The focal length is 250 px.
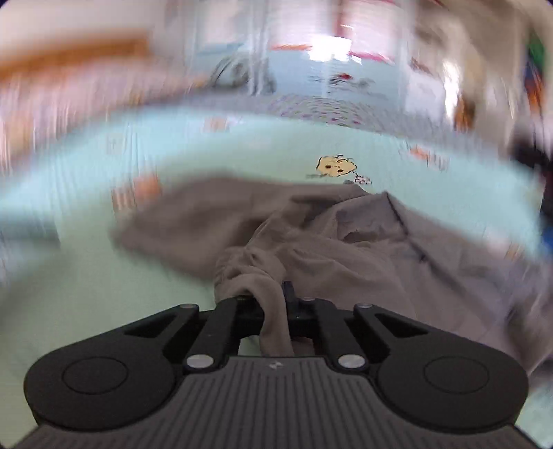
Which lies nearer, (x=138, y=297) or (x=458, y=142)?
(x=138, y=297)

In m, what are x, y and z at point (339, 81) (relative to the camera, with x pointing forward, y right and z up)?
(2.005, 0.553, 1.280)

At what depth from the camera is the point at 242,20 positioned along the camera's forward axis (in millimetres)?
1832

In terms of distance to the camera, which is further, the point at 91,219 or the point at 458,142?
the point at 458,142

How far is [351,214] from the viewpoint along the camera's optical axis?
0.22m

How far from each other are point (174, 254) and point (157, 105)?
0.93 meters

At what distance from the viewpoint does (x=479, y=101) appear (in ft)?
6.89

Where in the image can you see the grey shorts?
(310, 242)

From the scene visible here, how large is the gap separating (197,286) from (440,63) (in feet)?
9.85

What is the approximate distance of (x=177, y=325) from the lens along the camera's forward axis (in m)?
0.07

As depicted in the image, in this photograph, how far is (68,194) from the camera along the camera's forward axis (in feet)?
0.99

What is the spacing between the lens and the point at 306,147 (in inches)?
19.08

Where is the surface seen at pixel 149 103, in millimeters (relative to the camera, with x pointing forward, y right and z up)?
(983, -590, 556)

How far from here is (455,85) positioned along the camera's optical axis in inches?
81.80

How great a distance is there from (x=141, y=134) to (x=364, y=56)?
2091 millimetres

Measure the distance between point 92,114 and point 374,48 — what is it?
2.17 m

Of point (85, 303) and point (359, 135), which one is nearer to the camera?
point (85, 303)

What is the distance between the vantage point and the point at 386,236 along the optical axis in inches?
8.35
